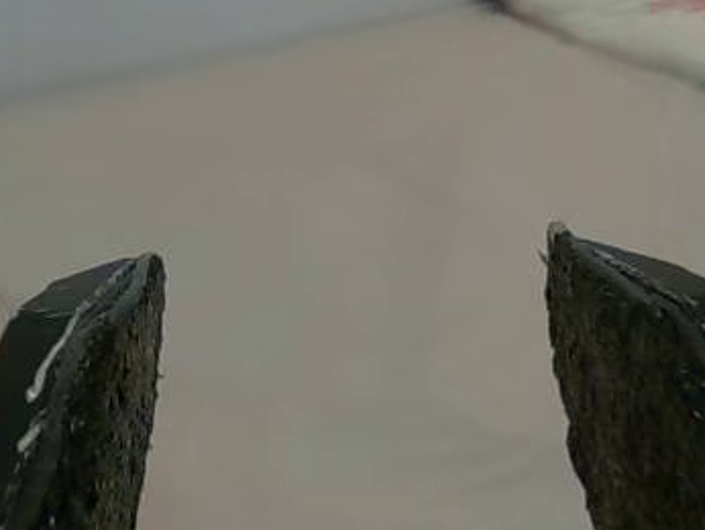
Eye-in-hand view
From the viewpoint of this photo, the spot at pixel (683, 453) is 76 millimeters away.
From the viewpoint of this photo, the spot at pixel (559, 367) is 108 millimeters away.
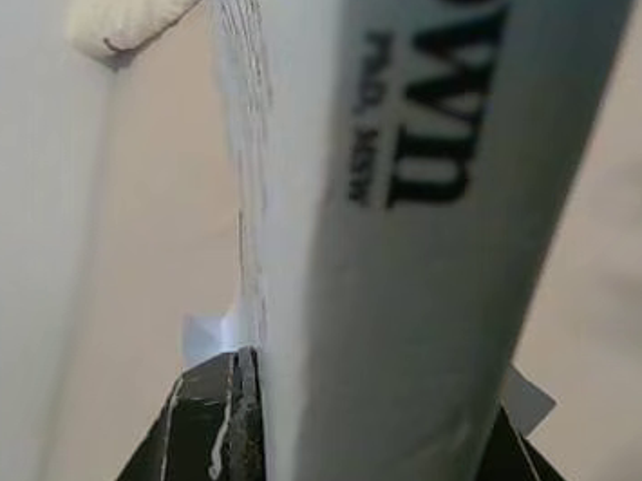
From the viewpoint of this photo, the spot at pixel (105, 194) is 946 millimeters away.
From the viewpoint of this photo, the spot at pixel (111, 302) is 848 millimeters away.
